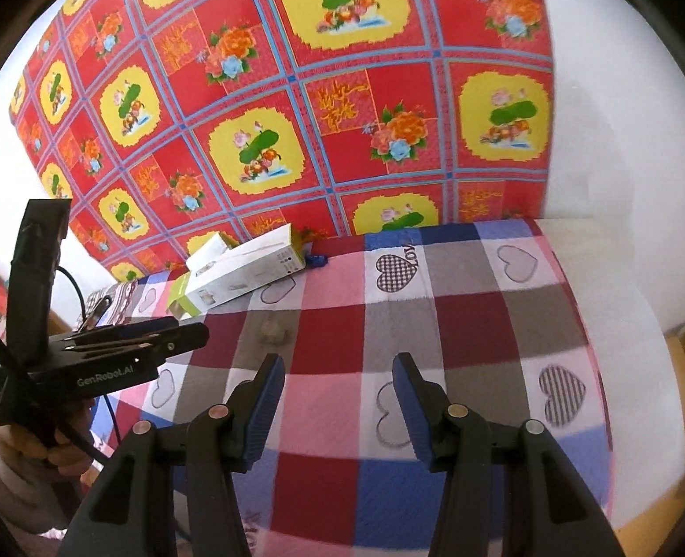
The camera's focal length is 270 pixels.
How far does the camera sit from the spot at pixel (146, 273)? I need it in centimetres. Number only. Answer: 48.3
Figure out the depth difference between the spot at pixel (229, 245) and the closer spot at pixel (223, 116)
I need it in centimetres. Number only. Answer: 14.0
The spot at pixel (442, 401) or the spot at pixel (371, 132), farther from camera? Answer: spot at pixel (371, 132)
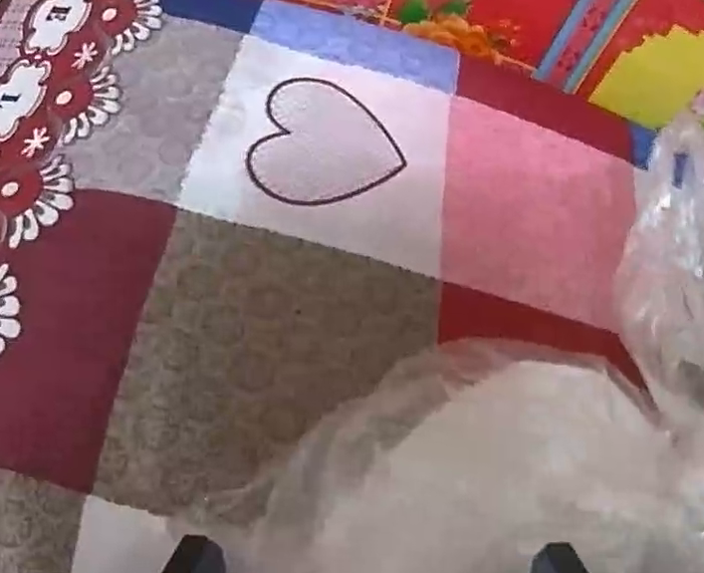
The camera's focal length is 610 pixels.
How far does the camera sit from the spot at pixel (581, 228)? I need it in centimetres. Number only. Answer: 19.0
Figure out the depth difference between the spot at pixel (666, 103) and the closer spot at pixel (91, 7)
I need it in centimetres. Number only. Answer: 3.6
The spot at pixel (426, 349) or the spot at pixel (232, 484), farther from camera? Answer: spot at pixel (426, 349)
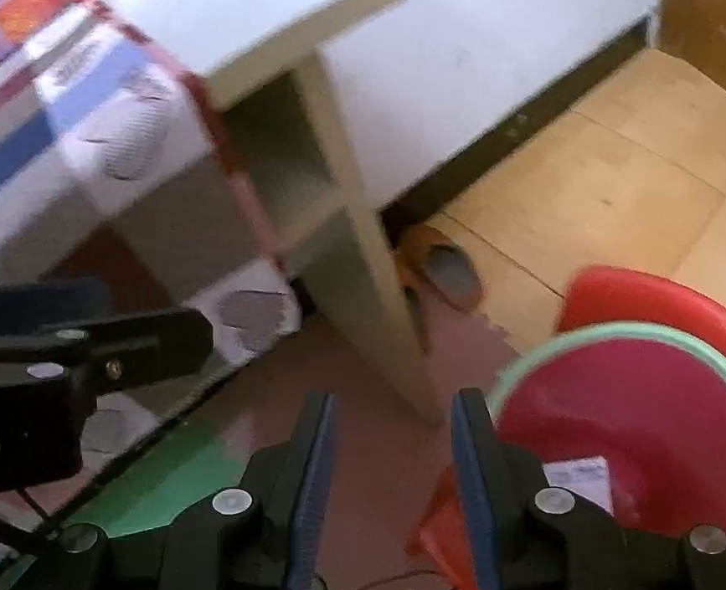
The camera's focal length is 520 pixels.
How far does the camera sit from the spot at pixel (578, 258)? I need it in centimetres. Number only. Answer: 99.5
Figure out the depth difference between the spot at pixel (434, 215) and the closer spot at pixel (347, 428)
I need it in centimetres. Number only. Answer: 22.2
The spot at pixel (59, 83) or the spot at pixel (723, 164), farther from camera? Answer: spot at pixel (723, 164)
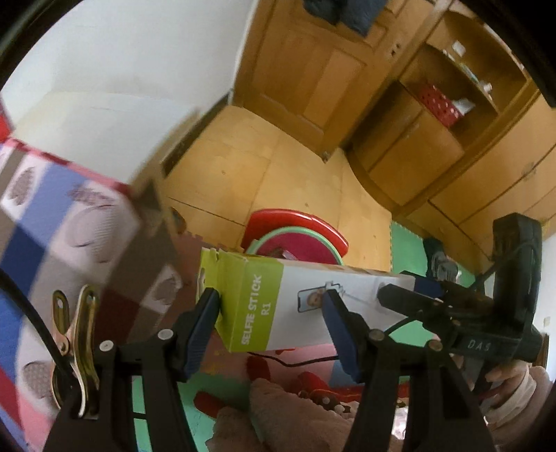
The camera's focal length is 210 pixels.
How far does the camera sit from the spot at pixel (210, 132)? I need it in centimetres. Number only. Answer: 122.7
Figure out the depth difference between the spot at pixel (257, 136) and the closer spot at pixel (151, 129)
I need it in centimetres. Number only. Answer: 113.3
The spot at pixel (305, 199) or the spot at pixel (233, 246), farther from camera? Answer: spot at pixel (305, 199)
